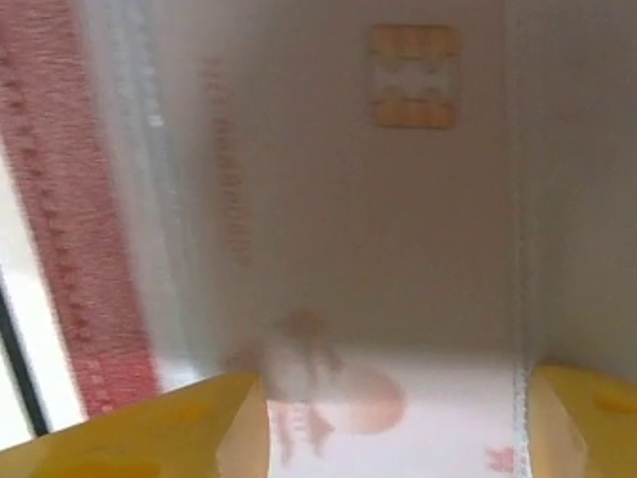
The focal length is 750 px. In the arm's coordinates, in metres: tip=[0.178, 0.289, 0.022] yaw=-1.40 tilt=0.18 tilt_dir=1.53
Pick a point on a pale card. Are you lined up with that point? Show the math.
Pale card: at (345, 183)
Spot straight below the gripper: (402, 395)
Offset right in the picture: about -0.006 m
Offset up in the picture: about 0.030 m
Picture right, in the arm's axes = (cos(yaw), sin(yaw)) = (cos(-1.40), sin(-1.40)) = (0.170, -0.985)
Picture up, in the arm's axes = (-sin(yaw), cos(yaw)) = (0.985, 0.170)
Move = offset right * picture right + offset up * picture up = -0.006 * (0.170, -0.985) + 0.030 * (0.985, 0.170) = (0.029, 0.011) m
New position = tip + move = (0.178, 0.289) + (0.029, 0.011) = (0.207, 0.300) m
Length of the move = sqrt(0.029^2 + 0.011^2) = 0.031 m
Lined up (within 0.02 m)? 0.031 >= 0.02, so no
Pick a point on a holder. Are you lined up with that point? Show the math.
Holder: at (23, 145)
Spot straight below the gripper: (402, 395)
Offset right in the picture: about -0.048 m
Offset up in the picture: about 0.032 m
Picture right, in the arm's axes = (cos(yaw), sin(yaw)) = (cos(-1.40), sin(-1.40)) = (0.170, -0.985)
Picture up, in the arm's axes = (-sin(yaw), cos(yaw)) = (0.985, 0.170)
Move = offset right * picture right + offset up * picture up = -0.048 * (0.170, -0.985) + 0.032 * (0.985, 0.170) = (0.023, 0.053) m
New position = tip + move = (0.178, 0.289) + (0.023, 0.053) = (0.201, 0.342) m
Length of the move = sqrt(0.023^2 + 0.053^2) = 0.058 m
Lined up (within 0.02 m)? 0.058 >= 0.02, so no
